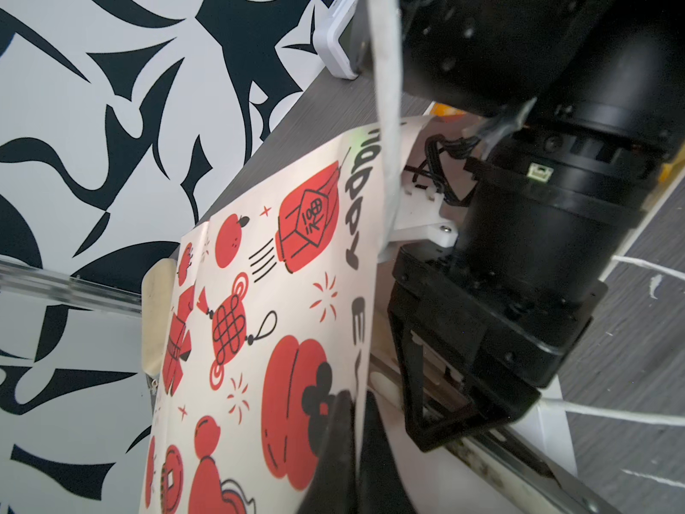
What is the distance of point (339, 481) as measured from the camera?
0.206 feet

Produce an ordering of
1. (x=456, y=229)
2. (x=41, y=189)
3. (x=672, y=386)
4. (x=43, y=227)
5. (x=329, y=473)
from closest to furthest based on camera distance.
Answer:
1. (x=329, y=473)
2. (x=456, y=229)
3. (x=672, y=386)
4. (x=41, y=189)
5. (x=43, y=227)

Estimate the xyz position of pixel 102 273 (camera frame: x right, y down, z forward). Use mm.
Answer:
(-461, 28, 572)

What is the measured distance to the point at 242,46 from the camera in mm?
467

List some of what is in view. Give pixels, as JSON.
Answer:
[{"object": "loose cord handle", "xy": [683, 277]}]

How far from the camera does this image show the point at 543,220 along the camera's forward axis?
0.10 metres

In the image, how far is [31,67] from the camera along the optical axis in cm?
37.8

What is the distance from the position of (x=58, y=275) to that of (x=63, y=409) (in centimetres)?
22.6

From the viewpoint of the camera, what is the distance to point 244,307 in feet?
0.61

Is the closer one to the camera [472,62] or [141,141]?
[472,62]

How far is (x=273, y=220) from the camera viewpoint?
0.613 feet

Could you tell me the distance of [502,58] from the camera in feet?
0.23

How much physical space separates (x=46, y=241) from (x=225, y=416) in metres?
0.56

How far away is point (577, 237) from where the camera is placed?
96 mm

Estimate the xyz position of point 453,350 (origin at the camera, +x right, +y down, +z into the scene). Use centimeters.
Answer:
(4.5, 3.5, 11.4)

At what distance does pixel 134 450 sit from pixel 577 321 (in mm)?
590

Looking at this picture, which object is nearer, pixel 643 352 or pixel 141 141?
pixel 643 352

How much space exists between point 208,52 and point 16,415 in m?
0.54
